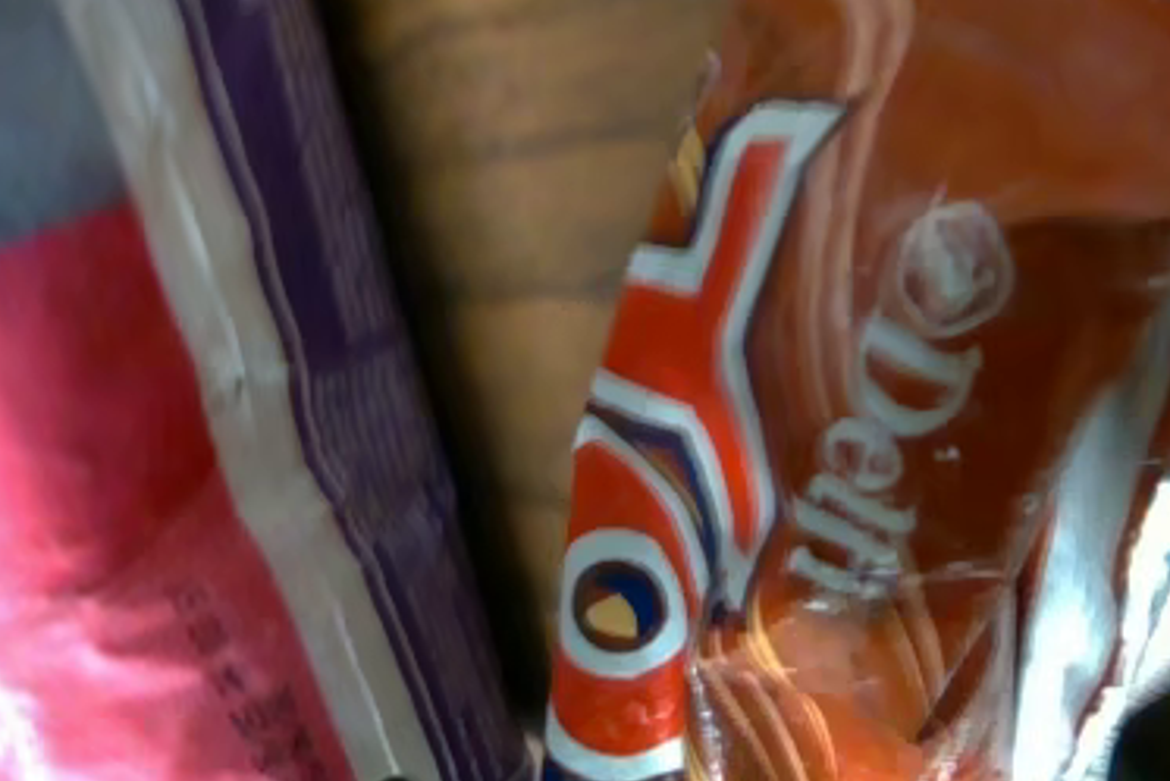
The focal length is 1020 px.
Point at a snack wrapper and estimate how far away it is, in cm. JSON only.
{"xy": [939, 305], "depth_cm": 6.3}
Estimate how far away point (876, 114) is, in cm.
6.2
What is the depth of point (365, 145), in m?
0.108
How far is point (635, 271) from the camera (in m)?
0.071
